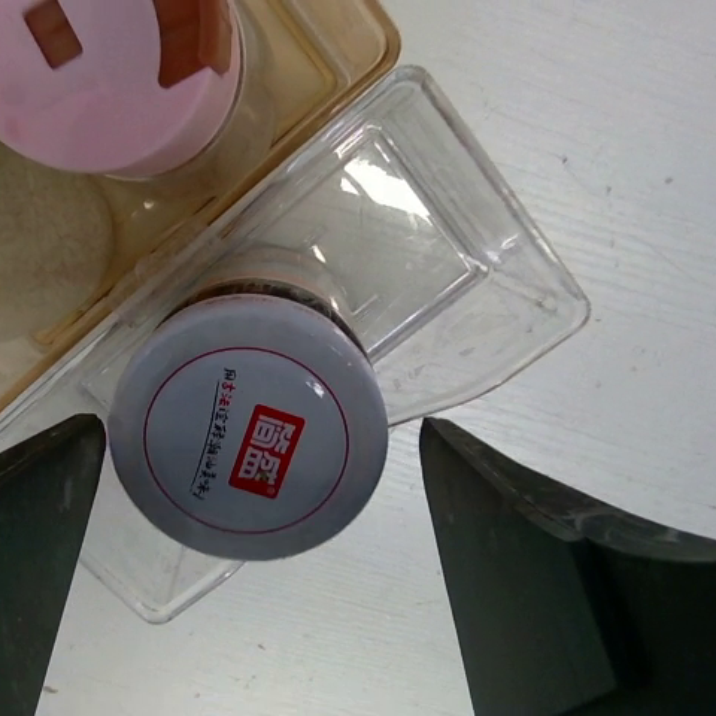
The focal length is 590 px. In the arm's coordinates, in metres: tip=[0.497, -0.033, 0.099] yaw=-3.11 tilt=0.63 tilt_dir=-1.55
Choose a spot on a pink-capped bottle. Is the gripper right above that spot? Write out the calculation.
Pink-capped bottle: at (84, 76)
Where the gripper would land: (258, 429)
Gap right in the image ~ -0.027 m
Gap up in the image ~ 0.075 m
Image right, in the arm's axes = (cos(yaw), sin(yaw)) = (cos(-3.11), sin(-3.11)) = (-1.000, -0.032)
Image up, in the arm's axes = (-sin(yaw), cos(yaw)) = (0.032, -1.000)
Move = gap right * image right + gap up * image up = -0.027 * (-1.000, -0.032) + 0.075 * (0.032, -1.000) = (0.029, -0.074) m
New position = tip + move = (0.497, -0.033) + (0.029, -0.074) = (0.526, -0.107) m
Length of the move = sqrt(0.029**2 + (-0.074)**2) = 0.079 m
Lined up (within 0.02 m)? 0.079 >= 0.02, so no
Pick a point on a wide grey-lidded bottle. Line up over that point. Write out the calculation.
Wide grey-lidded bottle: at (248, 430)
Where the gripper would land: (258, 429)
Gap right in the image ~ -0.002 m
Gap up in the image ~ 0.011 m
Image right, in the arm's axes = (cos(yaw), sin(yaw)) = (cos(-3.11), sin(-3.11)) = (-1.000, -0.032)
Image up, in the arm's axes = (-sin(yaw), cos(yaw)) = (0.032, -1.000)
Move = gap right * image right + gap up * image up = -0.002 * (-1.000, -0.032) + 0.011 * (0.032, -1.000) = (0.002, -0.011) m
New position = tip + move = (0.497, -0.033) + (0.002, -0.011) = (0.499, -0.044) m
Length of the move = sqrt(0.002**2 + (-0.011)**2) = 0.011 m
Lined up already (within 0.02 m)? 0.011 < 0.02, so yes
